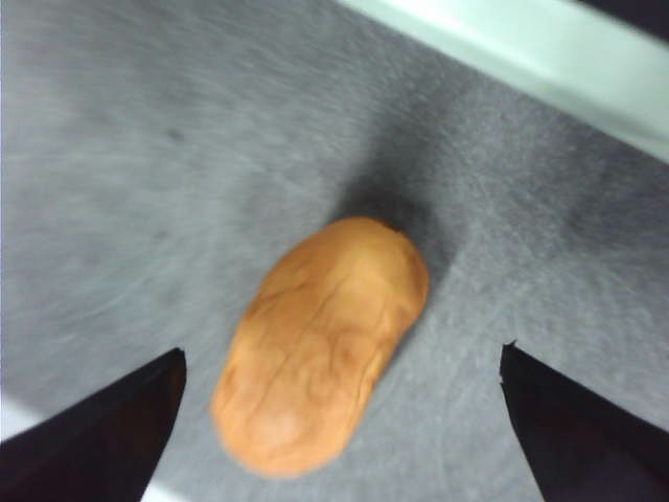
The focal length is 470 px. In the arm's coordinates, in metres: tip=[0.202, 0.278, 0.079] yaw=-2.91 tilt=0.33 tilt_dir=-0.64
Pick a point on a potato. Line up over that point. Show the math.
Potato: at (326, 319)
Going straight down, the gripper lands at: (355, 346)
Offset right in the picture: about -0.009 m
Offset up in the picture: about 0.007 m
Picture right, in the arm's axes = (cos(yaw), sin(yaw)) = (cos(-2.91), sin(-2.91)) = (-0.973, -0.230)
Picture up, in the arm's axes = (-sin(yaw), cos(yaw)) = (0.230, -0.973)
Move = offset right * picture right + offset up * picture up = -0.009 * (-0.973, -0.230) + 0.007 * (0.230, -0.973) = (0.010, -0.005) m
Target = tip + move = (0.202, 0.278) + (0.010, -0.005) = (0.212, 0.273) m
Length of the move = sqrt(0.010^2 + (-0.005)^2) = 0.011 m
Lined up before moving (within 0.02 m)? 0.011 < 0.02, so yes
